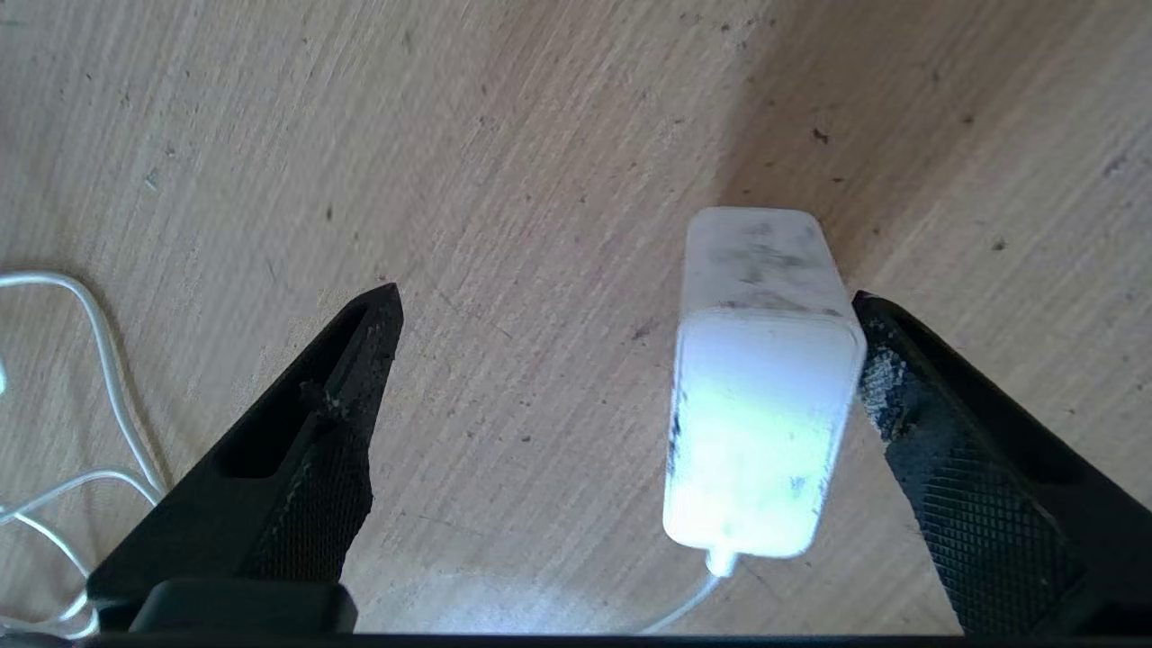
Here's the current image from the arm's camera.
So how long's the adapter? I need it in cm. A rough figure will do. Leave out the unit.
7
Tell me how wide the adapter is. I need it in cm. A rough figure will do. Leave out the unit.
3
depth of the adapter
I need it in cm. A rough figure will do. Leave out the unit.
10
